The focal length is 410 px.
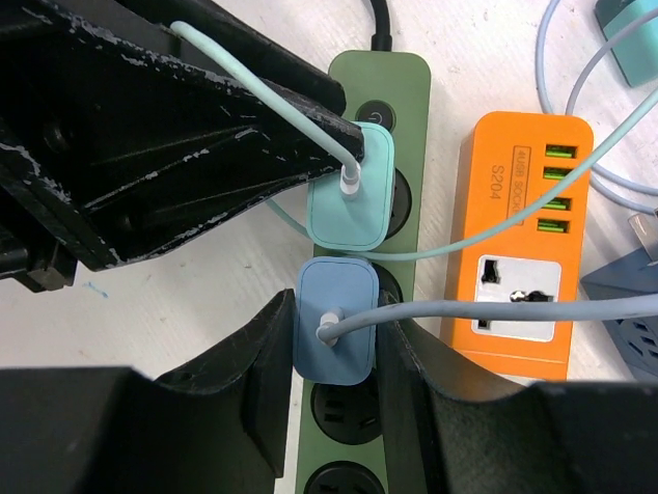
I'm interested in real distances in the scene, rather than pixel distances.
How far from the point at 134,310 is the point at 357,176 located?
0.163 meters

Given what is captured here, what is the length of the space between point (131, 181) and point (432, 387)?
3.32 inches

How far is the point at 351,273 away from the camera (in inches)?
5.26

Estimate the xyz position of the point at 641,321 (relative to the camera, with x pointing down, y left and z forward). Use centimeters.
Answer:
(2.9, -12.2, 15.5)

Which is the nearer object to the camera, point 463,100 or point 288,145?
point 288,145

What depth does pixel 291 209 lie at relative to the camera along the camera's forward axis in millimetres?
211

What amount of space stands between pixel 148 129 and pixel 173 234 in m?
0.032

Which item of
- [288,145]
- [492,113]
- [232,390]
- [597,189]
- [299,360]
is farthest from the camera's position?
[597,189]

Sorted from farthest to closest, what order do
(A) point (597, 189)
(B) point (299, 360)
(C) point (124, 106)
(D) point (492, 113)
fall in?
(A) point (597, 189), (D) point (492, 113), (B) point (299, 360), (C) point (124, 106)

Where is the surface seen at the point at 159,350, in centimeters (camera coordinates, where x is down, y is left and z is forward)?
(5.6, 9.2, 22.2)

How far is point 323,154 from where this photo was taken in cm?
11.6

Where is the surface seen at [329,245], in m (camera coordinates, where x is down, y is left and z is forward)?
(0.000, 0.000, 0.134)

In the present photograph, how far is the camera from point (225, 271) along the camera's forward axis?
21.7 cm

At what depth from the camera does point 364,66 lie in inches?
6.92

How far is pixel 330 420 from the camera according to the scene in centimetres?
17.5

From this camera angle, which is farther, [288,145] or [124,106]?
[288,145]

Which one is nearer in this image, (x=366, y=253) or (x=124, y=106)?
(x=124, y=106)

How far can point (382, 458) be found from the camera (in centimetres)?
17.3

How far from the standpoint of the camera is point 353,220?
0.434 feet

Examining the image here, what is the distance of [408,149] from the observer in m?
0.175

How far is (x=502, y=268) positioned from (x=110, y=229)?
144mm

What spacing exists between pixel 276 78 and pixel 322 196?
1.61 inches
